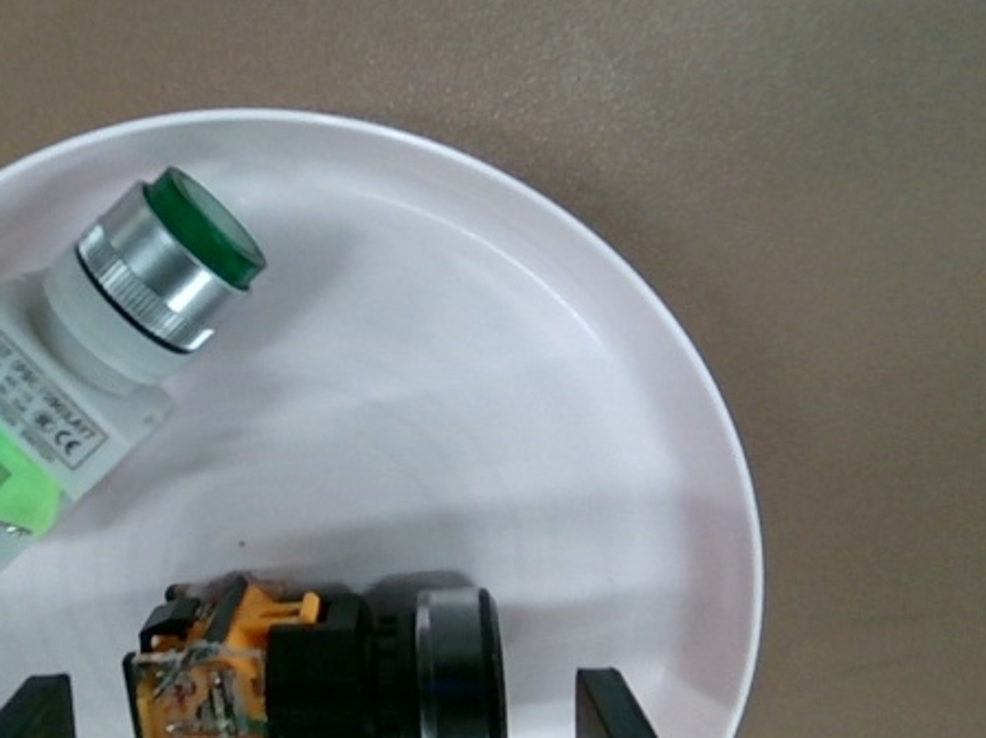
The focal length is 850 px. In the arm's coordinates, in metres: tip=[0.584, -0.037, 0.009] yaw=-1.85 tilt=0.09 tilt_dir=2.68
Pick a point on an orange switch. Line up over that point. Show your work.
Orange switch: pixel (312, 706)
Spot straight below the gripper: (324, 686)
Error right in the image ≈ 0.000 m
Error up in the image ≈ 0.005 m, after correcting for the viewing angle (in raw pixels, the point is below the landing spot)
Image right, in the arm's axes = (cos(yaw), sin(yaw)) = (cos(-1.85), sin(-1.85)) = (-0.276, -0.961)
Image up, in the arm's axes = (-sin(yaw), cos(yaw)) = (0.961, -0.276)
Move = error right · image right + error up · image up = 0.000 · (-0.276, -0.961) + 0.005 · (0.961, -0.276) = (0.005, -0.001) m
Target = tip + move = (0.584, -0.037) + (0.005, -0.001) = (0.589, -0.038) m
Length of the move = √(0.005² + (-0.001)²) = 0.005 m
Lined up before moving (within 0.02 m)? 0.005 < 0.02, so yes
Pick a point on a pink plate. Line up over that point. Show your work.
Pink plate: pixel (552, 398)
Spot straight below the gripper: (324, 686)
Error right in the image ≈ 0.045 m
Error up in the image ≈ 0.053 m
Image right, in the arm's axes = (cos(yaw), sin(yaw)) = (cos(-1.85), sin(-1.85)) = (-0.276, -0.961)
Image up, in the arm's axes = (-sin(yaw), cos(yaw)) = (0.961, -0.276)
Move = error right · image right + error up · image up = 0.045 · (-0.276, -0.961) + 0.053 · (0.961, -0.276) = (0.039, -0.058) m
Target = tip + move = (0.584, -0.037) + (0.039, -0.058) = (0.623, -0.095) m
Length of the move = √(0.039² + (-0.058)²) = 0.070 m
Lined up before moving (within 0.02 m)? 0.070 ≥ 0.02, so no
